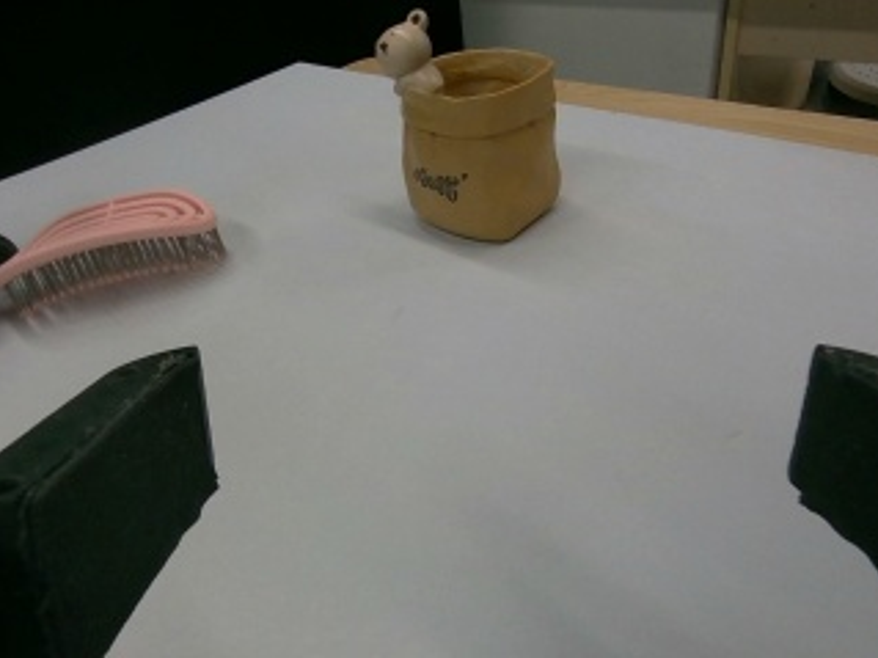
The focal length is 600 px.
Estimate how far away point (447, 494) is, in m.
0.198
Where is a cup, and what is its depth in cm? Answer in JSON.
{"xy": [480, 144], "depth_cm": 27.7}
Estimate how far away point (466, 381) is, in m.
0.237
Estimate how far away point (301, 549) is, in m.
0.190
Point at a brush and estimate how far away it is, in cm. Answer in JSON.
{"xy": [111, 238], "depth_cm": 32.2}
